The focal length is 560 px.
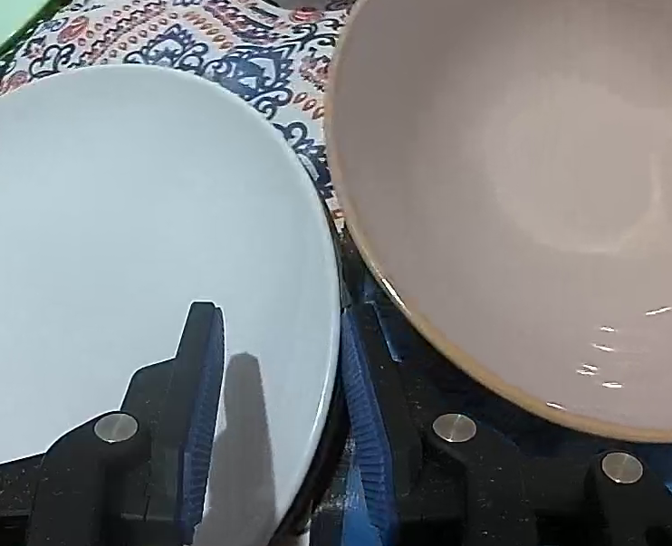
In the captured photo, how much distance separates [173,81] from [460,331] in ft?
0.369

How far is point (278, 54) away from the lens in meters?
0.189

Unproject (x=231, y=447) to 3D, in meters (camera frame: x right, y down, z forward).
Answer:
(-0.022, 0.039, 0.119)

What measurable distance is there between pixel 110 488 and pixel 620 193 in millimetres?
158

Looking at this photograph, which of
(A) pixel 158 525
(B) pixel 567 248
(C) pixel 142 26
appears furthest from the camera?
(C) pixel 142 26

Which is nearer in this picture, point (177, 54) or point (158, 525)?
point (158, 525)

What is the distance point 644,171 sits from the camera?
15.8cm

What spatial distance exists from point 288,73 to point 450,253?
3.54 inches

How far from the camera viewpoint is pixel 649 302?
13.8 cm

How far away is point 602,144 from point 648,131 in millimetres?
18

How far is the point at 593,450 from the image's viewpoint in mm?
126

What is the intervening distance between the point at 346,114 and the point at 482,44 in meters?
0.066

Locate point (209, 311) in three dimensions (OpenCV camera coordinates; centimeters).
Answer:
(-2.5, 0.8, 11.2)

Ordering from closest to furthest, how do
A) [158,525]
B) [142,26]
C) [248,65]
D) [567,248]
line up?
[158,525] < [567,248] < [248,65] < [142,26]

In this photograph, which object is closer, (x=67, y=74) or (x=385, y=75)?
(x=385, y=75)

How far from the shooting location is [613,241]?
0.152m

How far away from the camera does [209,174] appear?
0.150 m

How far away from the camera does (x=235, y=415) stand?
124 mm

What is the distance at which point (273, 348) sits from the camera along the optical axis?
12.7 centimetres

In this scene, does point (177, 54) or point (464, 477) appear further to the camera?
point (177, 54)

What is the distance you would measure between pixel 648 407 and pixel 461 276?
0.056 m

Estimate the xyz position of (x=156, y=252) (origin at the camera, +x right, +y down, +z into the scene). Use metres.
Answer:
(-0.051, -0.005, 0.153)

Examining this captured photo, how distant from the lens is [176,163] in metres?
0.155
